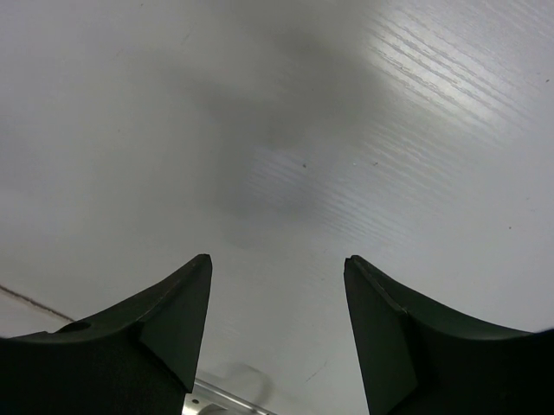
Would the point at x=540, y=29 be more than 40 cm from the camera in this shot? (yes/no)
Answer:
no
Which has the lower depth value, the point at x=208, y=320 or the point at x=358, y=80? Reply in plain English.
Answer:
That would be the point at x=358, y=80.
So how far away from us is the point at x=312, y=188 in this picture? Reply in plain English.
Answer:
About 21.0 cm.
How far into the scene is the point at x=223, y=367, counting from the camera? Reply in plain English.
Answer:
30.5 cm.
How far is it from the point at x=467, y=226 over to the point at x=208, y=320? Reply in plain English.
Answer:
Around 20.5 cm, point to point.
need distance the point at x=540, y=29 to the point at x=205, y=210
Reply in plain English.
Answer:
About 20.3 cm apart.
